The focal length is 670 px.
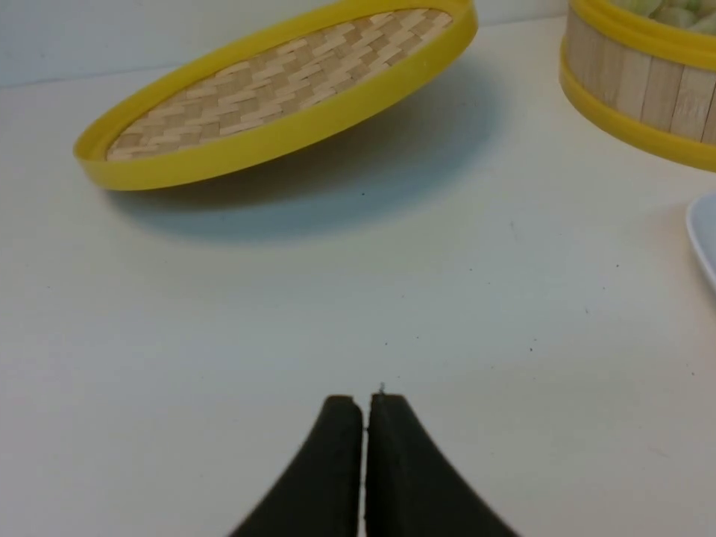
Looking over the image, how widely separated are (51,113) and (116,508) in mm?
366

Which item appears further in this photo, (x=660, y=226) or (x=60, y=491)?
(x=660, y=226)

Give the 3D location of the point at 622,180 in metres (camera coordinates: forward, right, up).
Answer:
(0.384, 0.149, 0.049)

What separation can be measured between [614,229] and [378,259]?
0.404ft

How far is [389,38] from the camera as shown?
45.7 cm

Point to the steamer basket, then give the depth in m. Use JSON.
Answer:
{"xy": [689, 97], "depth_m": 0.366}

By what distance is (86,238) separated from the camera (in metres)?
0.395

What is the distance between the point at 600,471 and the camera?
0.252 m

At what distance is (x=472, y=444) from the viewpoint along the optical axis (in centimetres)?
26.5

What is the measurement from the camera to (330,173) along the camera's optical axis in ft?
1.375

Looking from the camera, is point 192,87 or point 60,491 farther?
point 192,87

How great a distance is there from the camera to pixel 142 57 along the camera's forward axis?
55.5cm

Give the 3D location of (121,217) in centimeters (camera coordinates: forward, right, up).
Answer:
(40.7, -14.3, 3.1)

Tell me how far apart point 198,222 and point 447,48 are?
0.171 m

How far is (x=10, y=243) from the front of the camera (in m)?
0.399

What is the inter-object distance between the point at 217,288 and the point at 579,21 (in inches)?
10.76

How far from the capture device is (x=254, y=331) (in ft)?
1.061

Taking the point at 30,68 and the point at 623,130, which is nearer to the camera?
the point at 623,130
